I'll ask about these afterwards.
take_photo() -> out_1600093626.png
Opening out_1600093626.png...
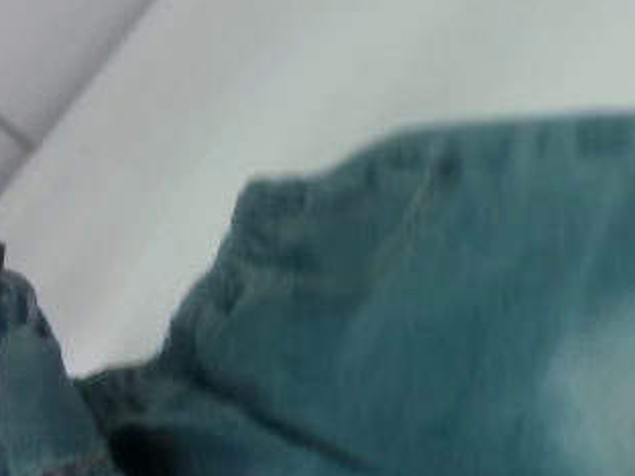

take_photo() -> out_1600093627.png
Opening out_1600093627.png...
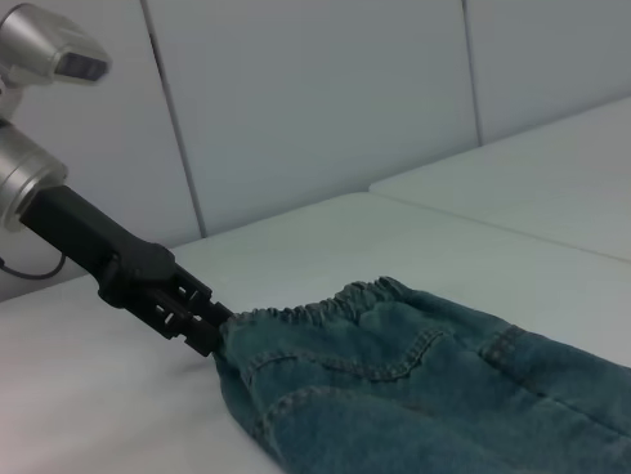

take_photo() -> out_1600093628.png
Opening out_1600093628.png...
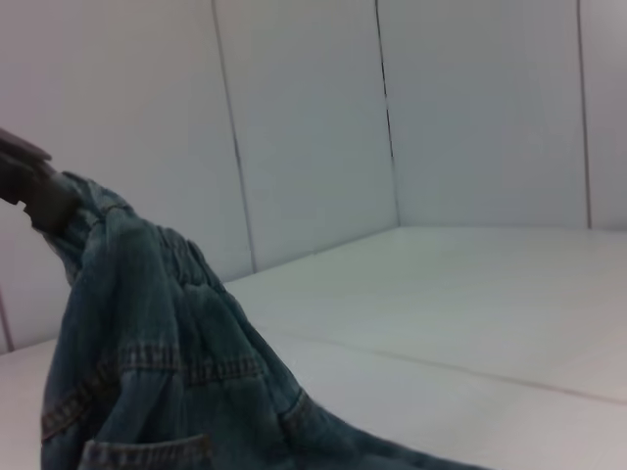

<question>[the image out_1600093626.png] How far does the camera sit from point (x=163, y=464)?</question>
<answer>The estimated depth of point (x=163, y=464) from the camera is 51.4 centimetres.</answer>
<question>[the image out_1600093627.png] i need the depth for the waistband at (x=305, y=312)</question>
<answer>The distance between the lens and the waistband at (x=305, y=312) is 53.5 centimetres.</answer>
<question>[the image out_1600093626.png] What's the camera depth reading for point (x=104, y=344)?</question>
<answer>The distance between the lens and point (x=104, y=344) is 67.0 centimetres.</answer>
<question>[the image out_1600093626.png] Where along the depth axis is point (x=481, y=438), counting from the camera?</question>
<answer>The distance between the camera and point (x=481, y=438) comes out to 42.7 centimetres.</answer>
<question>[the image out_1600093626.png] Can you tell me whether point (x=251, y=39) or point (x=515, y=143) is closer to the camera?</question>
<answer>Out of point (x=251, y=39) and point (x=515, y=143), closest to the camera is point (x=515, y=143).</answer>
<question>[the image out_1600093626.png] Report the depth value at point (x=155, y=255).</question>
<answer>In camera coordinates, point (x=155, y=255) has a depth of 69.6 centimetres.</answer>
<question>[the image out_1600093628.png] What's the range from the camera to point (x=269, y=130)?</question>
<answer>Point (x=269, y=130) is at a depth of 102.3 centimetres.</answer>
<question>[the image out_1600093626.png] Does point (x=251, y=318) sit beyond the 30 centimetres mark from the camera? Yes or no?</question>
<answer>Yes</answer>
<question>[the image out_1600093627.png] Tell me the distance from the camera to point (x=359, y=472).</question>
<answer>Looking through the camera, point (x=359, y=472) is about 37.4 centimetres away.</answer>
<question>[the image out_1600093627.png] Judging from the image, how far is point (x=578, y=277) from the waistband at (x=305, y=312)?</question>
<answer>The actual distance between point (x=578, y=277) and the waistband at (x=305, y=312) is close to 20.5 centimetres.</answer>
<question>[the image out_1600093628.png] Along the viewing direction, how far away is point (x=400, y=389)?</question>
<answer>Seen from the camera, point (x=400, y=389) lies at a depth of 48.4 centimetres.</answer>
